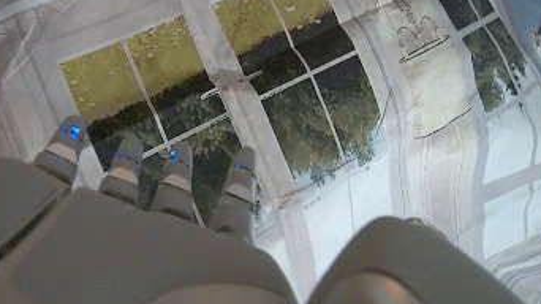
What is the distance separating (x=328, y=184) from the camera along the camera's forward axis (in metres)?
0.45

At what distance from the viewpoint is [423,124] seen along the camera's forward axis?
534mm

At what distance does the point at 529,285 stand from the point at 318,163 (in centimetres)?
53.3

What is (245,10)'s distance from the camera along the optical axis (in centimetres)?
43.0

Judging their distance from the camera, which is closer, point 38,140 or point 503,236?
point 38,140

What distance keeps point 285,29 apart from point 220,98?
0.12 meters

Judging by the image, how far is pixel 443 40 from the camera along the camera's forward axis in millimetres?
557

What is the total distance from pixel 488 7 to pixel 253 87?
486mm

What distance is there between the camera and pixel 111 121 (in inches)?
14.01

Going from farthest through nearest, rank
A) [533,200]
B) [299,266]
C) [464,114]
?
1. [533,200]
2. [464,114]
3. [299,266]

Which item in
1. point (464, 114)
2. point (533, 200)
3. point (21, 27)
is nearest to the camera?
point (21, 27)

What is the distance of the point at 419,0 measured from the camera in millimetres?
555

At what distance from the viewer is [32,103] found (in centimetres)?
32.4

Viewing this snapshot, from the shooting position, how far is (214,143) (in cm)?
39.6

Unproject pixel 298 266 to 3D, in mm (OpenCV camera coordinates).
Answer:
(28, 125, 443)

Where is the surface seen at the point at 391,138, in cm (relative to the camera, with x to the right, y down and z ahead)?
(14.9, -1.7, 50.4)

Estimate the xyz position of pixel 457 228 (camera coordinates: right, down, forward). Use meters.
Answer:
(0.283, 0.110, 0.645)

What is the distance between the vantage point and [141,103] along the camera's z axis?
0.37 meters

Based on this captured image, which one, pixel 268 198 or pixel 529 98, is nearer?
pixel 268 198

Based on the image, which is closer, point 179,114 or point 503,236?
point 179,114

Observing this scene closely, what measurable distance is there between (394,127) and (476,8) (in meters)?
0.28

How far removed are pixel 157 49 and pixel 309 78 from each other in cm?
18.5

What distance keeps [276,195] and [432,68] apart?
0.28 metres
